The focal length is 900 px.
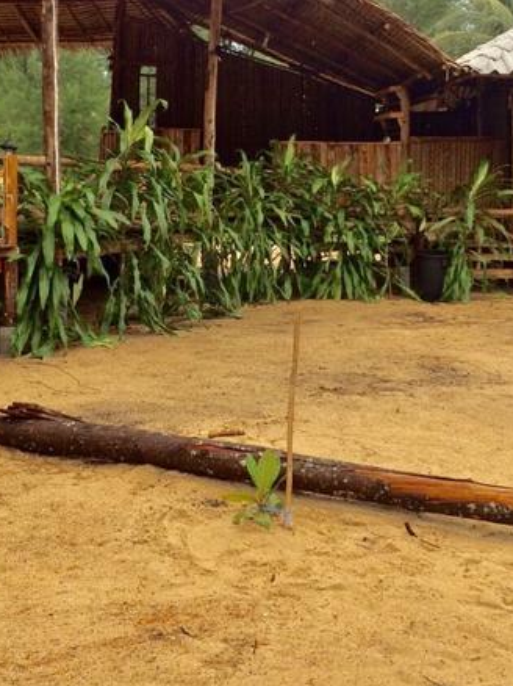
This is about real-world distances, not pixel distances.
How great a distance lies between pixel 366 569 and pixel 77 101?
74.8ft

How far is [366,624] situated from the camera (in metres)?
2.83

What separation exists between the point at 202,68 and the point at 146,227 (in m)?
5.07

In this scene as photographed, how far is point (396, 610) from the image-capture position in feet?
9.60

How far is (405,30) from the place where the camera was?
925cm

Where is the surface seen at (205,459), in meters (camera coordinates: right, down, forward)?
(-0.22, 0.49, 3.83)

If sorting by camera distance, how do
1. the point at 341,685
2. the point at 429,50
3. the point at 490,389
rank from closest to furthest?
the point at 341,685 < the point at 490,389 < the point at 429,50

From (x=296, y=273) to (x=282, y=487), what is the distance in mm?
5811

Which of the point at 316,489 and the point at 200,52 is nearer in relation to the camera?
the point at 316,489

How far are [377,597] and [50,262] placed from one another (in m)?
4.02

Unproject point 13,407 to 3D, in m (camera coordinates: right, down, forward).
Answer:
(-1.13, 0.30, 4.17)

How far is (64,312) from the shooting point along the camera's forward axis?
21.5 ft

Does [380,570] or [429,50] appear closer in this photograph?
[380,570]

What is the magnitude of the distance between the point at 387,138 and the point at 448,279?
10.8 feet

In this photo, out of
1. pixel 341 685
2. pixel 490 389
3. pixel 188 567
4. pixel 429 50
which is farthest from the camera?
pixel 429 50

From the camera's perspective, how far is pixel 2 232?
20.6ft

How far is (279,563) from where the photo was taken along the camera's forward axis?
10.5 feet

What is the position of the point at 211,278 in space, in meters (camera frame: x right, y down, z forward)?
(-0.41, -0.60, 8.24)

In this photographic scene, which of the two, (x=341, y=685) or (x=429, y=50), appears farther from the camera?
(x=429, y=50)

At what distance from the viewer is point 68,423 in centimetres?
416

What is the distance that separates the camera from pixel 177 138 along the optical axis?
10.0 meters

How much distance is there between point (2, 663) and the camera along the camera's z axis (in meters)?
2.55

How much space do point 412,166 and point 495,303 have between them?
2.02 metres
